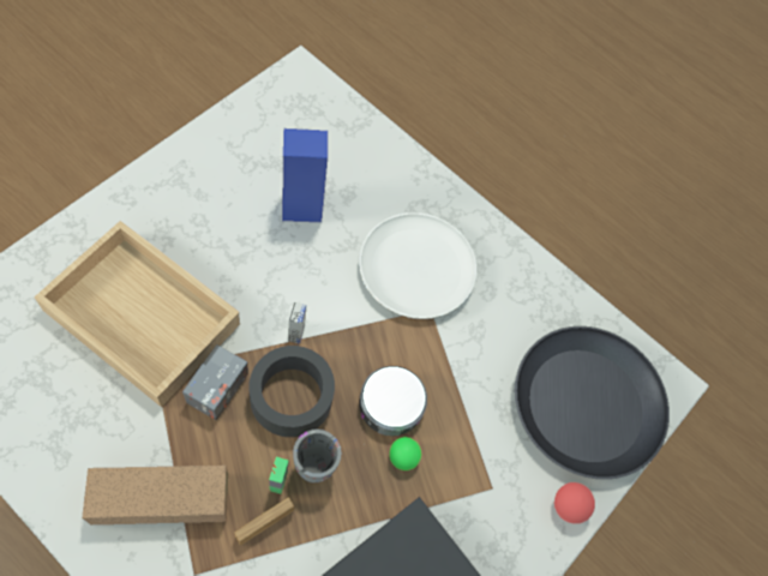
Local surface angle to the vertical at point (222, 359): 90°
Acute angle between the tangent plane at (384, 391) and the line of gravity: 90°
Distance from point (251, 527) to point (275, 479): 6 centimeters
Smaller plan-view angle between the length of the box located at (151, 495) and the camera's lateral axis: 3°
